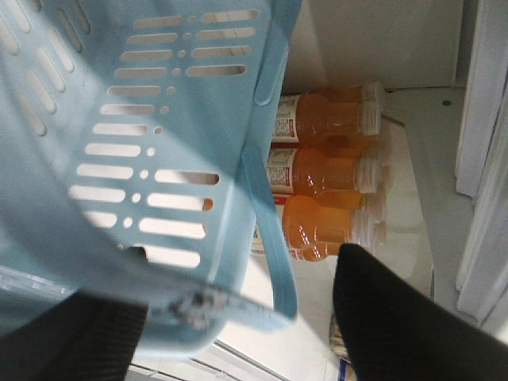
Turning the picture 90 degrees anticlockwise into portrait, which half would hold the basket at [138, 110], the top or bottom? bottom
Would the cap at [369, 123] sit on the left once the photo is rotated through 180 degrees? yes
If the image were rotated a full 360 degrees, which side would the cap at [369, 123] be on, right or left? right
